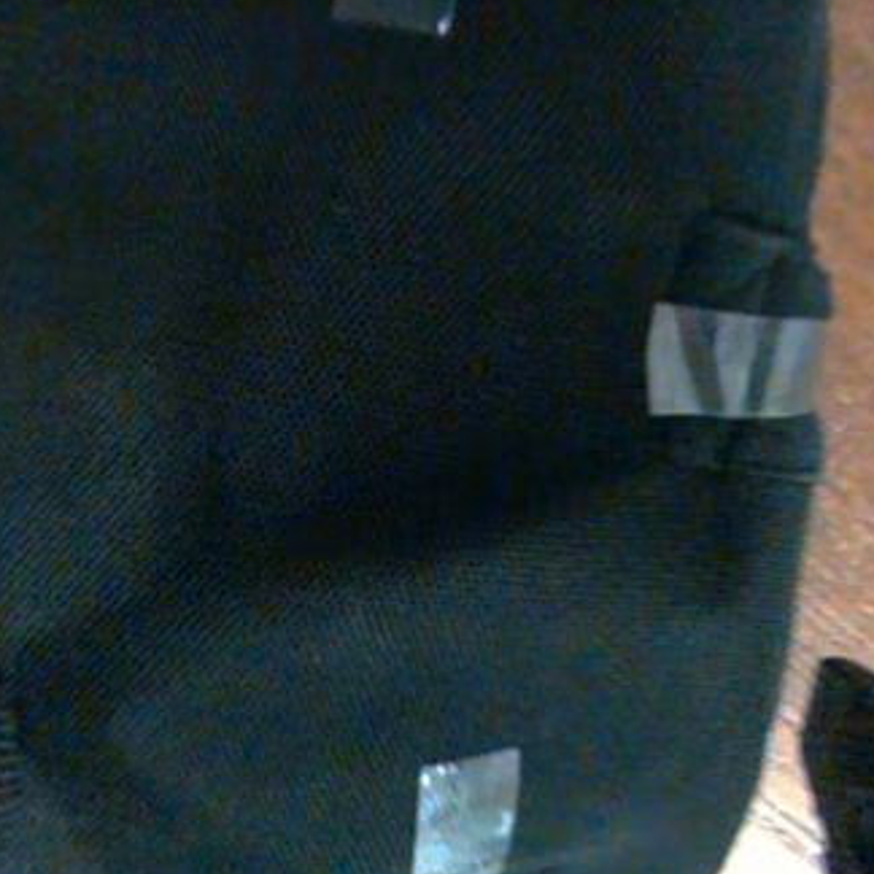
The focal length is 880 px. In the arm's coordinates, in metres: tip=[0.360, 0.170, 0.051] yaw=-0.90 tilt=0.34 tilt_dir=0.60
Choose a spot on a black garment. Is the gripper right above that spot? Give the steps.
Black garment: at (327, 546)
Spot straight below the gripper: (410, 711)
Error right in the image ≈ -0.009 m
Error up in the image ≈ 0.019 m
Image right, in the arm's axes = (cos(yaw), sin(yaw)) = (cos(-0.90), sin(-0.90)) = (0.622, -0.783)
Image up, in the arm's axes = (-sin(yaw), cos(yaw)) = (0.783, 0.622)
Move = error right × image right + error up × image up = -0.009 × (0.622, -0.783) + 0.019 × (0.783, 0.622) = (0.009, 0.019) m
Target = tip + move = (0.360, 0.170) + (0.009, 0.019) = (0.369, 0.189) m
Distance to move = √(0.009² + 0.019²) = 0.021 m
Lined up (within 0.02 m)? 0.021 ≥ 0.02, so no
